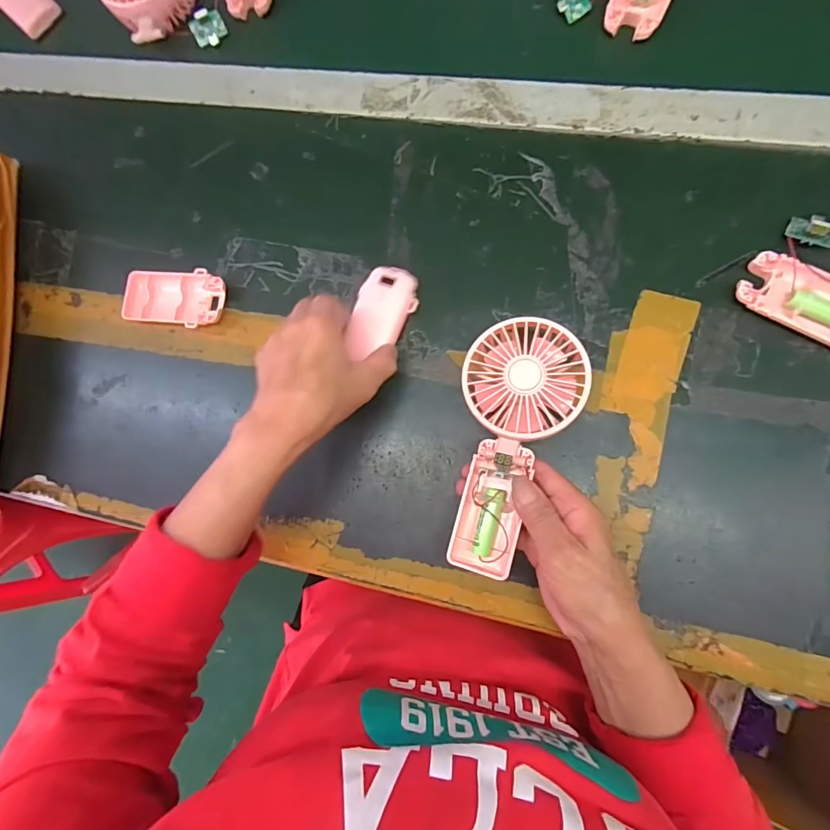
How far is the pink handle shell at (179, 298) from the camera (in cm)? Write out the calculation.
Edge pixels: (124, 290), (225, 302)
Real size ≈ 9.1 cm
Apparent size = sqrt((225 - 124)^2 + (302 - 290)^2) = 102 px
Focal length ≈ 450 px
Depth = focal length * real size / apparent size = 450 * 9.1 / 102 = 40.1 cm
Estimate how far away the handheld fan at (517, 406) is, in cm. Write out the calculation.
Edge pixels: (544, 318), (461, 568)
Real size ≈ 19.2 cm
Apparent size = sqrt((544 - 461)^2 + (568 - 318)^2) = 263 px
Depth = focal length * real size / apparent size = 450 * 19.2 / 263 = 32.9 cm
